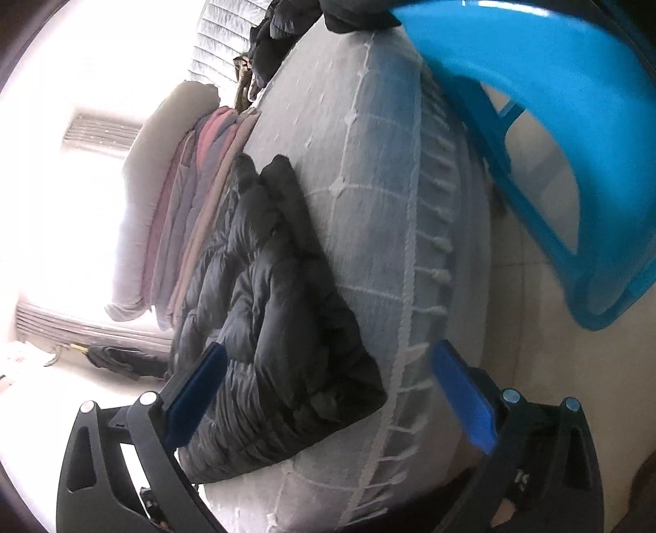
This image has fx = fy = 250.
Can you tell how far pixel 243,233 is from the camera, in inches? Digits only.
6.7
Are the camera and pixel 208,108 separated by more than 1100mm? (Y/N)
N
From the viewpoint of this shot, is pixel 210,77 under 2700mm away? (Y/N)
Y
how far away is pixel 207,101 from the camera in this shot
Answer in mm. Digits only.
641
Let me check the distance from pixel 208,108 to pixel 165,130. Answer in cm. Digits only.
16.8
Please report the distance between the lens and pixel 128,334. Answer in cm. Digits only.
182.7
